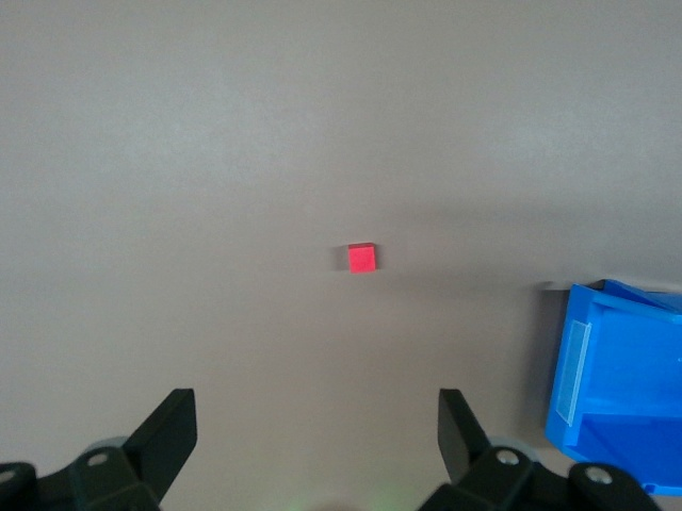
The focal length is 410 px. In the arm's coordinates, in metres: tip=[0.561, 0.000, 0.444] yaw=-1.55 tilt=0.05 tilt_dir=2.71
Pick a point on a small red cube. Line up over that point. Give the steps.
Small red cube: pixel (360, 252)
Where the gripper would land: (344, 261)
Gap right in the image ~ 0.023 m
Gap up in the image ~ 0.016 m
Image right, in the arm's axes = (cos(yaw), sin(yaw)) = (cos(-1.55), sin(-1.55)) = (0.021, -1.000)
Image up, in the arm's axes = (-sin(yaw), cos(yaw)) = (1.000, 0.021)
Move = gap right * image right + gap up * image up = 0.023 * (0.021, -1.000) + 0.016 * (1.000, 0.021) = (0.016, -0.023) m
Goal = tip + move = (0.561, 0.000) + (0.016, -0.023) = (0.577, -0.023) m
Length of the move = sqrt(0.016**2 + (-0.023)**2) = 0.028 m
Lined up before the move (within 0.02 m)? 0.028 >= 0.02, so no
